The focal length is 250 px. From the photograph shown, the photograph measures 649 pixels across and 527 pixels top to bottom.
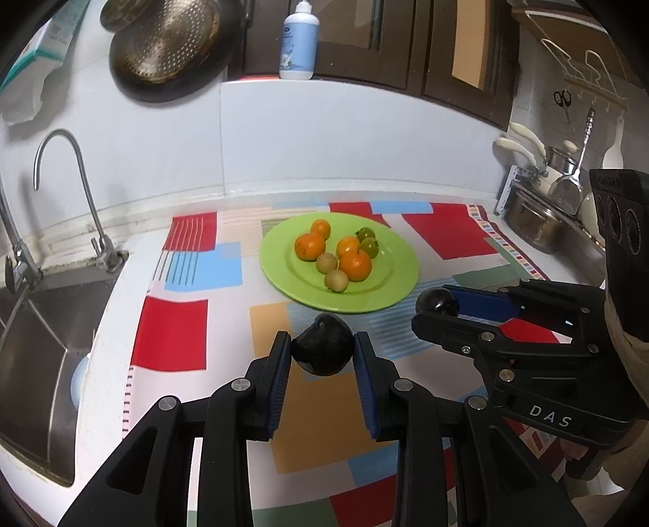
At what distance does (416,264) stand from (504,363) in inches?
10.21

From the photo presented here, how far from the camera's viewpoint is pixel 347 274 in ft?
0.996

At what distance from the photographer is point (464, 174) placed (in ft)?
1.676

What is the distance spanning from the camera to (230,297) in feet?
0.927

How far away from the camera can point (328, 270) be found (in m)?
0.312

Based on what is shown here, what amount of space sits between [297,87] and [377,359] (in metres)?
0.409

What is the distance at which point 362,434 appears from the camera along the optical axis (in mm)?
177

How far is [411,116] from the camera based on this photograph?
393 mm

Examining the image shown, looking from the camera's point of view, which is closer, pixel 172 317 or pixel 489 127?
pixel 172 317

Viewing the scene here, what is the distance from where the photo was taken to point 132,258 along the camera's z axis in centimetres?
32.5

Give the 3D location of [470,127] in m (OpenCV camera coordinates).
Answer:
(0.344, -0.342, 0.424)

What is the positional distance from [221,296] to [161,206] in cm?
24.3

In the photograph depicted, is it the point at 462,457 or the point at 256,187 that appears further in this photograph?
the point at 256,187

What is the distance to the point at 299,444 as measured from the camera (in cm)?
16.7

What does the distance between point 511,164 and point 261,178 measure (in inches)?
27.07

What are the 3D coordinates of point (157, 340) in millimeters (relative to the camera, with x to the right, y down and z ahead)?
(-174, 69, 217)

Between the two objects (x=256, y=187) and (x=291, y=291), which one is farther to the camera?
(x=256, y=187)

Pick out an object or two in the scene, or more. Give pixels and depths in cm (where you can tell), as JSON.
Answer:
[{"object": "bottle", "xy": [298, 41]}, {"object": "dark plum", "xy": [323, 345], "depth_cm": 11.1}, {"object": "steel sink", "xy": [29, 324]}, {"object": "green plate", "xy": [402, 260], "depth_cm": 34.4}]
